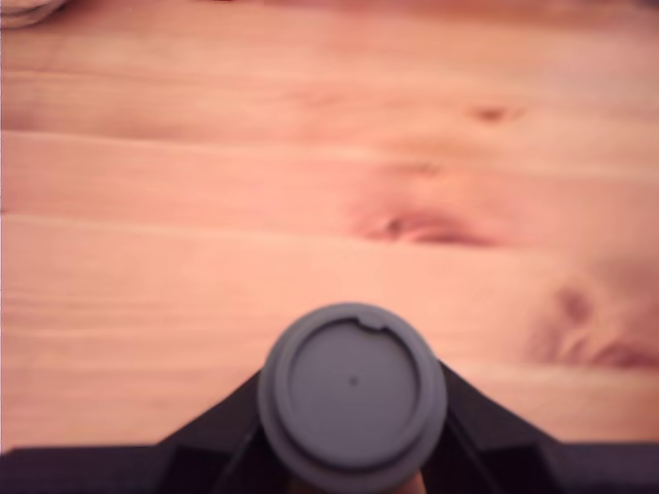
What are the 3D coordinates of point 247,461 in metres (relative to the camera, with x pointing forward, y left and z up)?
(0.085, 0.015, -0.039)

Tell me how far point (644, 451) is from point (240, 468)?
6.1 cm

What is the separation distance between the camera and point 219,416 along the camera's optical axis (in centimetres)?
9.0

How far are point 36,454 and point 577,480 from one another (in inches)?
2.55

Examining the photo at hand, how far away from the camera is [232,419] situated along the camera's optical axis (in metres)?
0.089

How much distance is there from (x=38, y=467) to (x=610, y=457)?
0.222 ft

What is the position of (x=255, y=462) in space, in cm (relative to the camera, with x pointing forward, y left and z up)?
(8.9, 1.5, -4.2)

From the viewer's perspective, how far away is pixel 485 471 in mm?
74

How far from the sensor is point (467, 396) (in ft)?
0.313

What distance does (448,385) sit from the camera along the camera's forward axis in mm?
99

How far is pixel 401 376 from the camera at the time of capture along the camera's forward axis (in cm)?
9.0

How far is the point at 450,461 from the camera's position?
0.300ft

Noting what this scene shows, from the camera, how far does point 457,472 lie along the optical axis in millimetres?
88
